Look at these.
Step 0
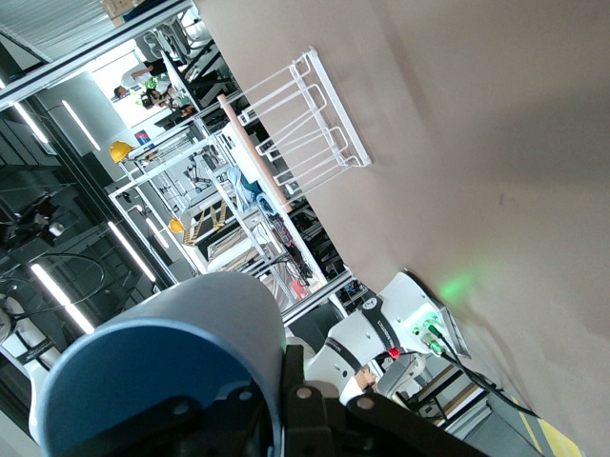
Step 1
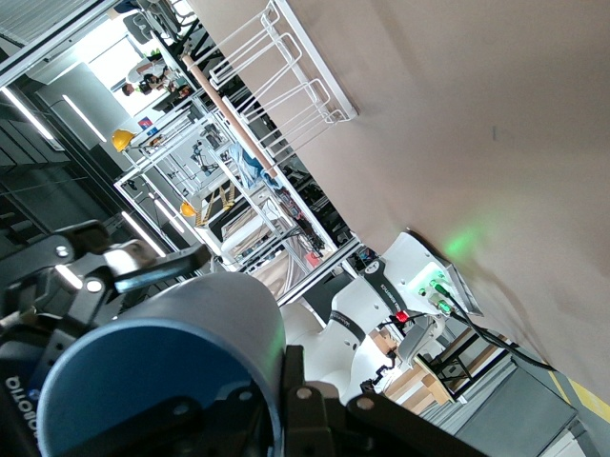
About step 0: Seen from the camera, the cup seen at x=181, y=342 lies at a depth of 7 inches.
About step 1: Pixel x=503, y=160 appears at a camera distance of 16 inches.
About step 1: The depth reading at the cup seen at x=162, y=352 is 7 inches.
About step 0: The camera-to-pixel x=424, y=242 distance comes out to 28 inches.
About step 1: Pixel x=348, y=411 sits 4 inches from the camera.
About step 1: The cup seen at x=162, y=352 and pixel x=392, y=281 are 27 inches apart.
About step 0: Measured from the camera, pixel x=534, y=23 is 11 inches away.
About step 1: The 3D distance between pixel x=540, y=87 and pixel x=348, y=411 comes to 12 inches.
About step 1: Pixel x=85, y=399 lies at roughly 5 inches from the camera.
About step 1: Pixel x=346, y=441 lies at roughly 4 inches from the camera.
